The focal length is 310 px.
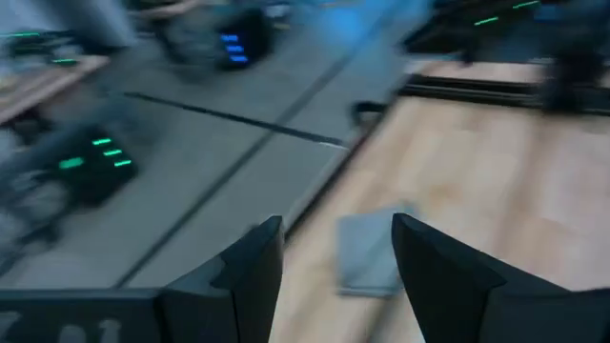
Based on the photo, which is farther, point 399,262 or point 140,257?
point 140,257

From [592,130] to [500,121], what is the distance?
0.522 ft

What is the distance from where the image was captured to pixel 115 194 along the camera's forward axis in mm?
2443

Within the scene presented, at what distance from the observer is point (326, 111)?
2.450 metres

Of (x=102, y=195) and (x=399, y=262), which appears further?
(x=102, y=195)

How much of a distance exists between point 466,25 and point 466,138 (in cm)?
27.1

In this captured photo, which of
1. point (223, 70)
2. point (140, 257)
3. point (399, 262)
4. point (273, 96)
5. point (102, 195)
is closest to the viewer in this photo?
point (399, 262)

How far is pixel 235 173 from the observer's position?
220.4 cm

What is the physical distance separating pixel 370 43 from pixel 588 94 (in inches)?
107.83

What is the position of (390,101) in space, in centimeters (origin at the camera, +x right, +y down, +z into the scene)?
(22.5, -20.1, 84.7)

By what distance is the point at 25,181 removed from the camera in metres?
2.278

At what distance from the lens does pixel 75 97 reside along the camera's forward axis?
8.428 ft

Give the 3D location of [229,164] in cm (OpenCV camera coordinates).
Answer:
(-59.0, -7.6, 231.0)

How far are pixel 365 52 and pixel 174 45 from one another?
2.069 m

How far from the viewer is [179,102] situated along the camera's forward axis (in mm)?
3350

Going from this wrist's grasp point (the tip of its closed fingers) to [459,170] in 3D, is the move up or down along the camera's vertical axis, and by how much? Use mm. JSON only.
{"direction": "up", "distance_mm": 28}

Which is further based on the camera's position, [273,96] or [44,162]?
[273,96]

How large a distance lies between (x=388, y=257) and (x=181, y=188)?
2038 mm

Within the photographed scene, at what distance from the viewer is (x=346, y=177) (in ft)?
2.325

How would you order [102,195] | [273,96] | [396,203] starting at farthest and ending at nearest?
1. [273,96]
2. [102,195]
3. [396,203]

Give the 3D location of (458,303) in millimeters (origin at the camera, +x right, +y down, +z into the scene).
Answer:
(33, 28, 67)

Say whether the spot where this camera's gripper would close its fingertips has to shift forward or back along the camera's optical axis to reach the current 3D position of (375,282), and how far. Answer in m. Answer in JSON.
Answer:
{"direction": "forward", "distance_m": 0.397}

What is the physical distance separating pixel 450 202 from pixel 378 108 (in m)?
0.346

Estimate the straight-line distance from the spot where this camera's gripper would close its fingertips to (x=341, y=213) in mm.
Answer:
535

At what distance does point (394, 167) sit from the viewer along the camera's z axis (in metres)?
0.690

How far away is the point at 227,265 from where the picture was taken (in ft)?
0.225

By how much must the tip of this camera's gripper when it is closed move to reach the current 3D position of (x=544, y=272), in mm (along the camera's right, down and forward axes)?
(342, 127, 345)
